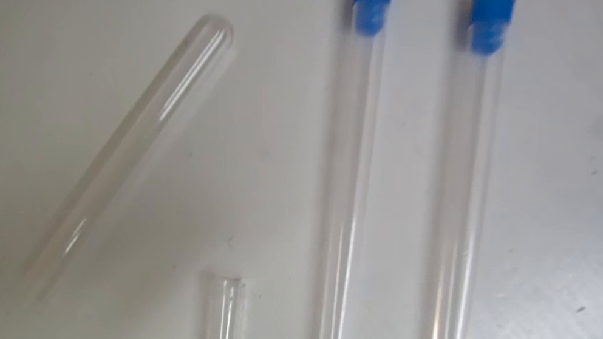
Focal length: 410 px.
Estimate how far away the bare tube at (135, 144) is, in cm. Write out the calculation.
Physical size ≈ 15.3 cm
Endpoints: (25, 292), (228, 22)
Apparent size = √((228 − 25)² + (292 − 22)²) = 338 px
Depth = focal length × physical size / apparent size = 410 × 15.3 / 338 = 18.6 cm
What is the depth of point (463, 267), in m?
0.181
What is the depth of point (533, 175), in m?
0.178
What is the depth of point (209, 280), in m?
0.188
